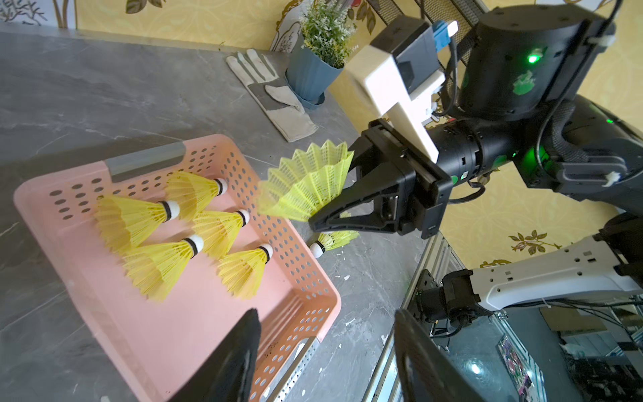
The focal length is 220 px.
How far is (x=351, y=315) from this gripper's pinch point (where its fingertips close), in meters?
0.367

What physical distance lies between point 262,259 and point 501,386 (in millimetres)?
736

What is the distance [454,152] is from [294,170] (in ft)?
0.414

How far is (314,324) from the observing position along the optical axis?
30.7cm

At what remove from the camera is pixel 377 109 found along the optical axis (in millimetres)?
131

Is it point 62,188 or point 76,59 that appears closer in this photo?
point 62,188

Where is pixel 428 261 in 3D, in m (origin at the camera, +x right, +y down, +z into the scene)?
(0.304, 0.181, 0.649)

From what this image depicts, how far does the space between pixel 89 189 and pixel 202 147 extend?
12.2 cm

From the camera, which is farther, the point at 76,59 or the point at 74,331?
the point at 76,59

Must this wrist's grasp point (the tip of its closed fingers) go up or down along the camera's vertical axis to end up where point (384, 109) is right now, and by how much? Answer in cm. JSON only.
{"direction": "up", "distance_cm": 9.7}

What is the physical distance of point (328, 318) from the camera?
11.80 inches

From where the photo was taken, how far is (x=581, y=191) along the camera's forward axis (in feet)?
0.561

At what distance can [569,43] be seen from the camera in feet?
0.452

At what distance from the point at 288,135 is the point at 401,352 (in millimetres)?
499

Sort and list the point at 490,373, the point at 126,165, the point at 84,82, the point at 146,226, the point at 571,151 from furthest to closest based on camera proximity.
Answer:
the point at 490,373, the point at 84,82, the point at 146,226, the point at 126,165, the point at 571,151

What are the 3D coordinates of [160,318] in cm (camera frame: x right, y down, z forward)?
(-19.1, 13.6, 26.2)

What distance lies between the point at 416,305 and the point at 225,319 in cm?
42.7

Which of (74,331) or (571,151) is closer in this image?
(571,151)

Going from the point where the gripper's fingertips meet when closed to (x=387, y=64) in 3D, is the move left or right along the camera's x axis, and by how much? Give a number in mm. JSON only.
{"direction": "right", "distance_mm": 34}

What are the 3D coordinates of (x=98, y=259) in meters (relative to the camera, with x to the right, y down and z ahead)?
(-0.254, 0.069, 0.253)

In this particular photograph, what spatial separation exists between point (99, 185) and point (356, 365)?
0.433 meters

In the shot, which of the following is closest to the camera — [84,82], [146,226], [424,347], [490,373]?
[424,347]

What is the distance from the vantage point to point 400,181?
15.9 centimetres

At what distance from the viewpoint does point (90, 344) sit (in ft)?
0.735

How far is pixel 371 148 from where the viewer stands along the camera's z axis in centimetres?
19.3

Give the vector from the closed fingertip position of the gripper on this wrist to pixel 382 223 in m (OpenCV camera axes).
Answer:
(0.050, -0.028, 0.093)

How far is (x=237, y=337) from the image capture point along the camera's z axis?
0.246 ft
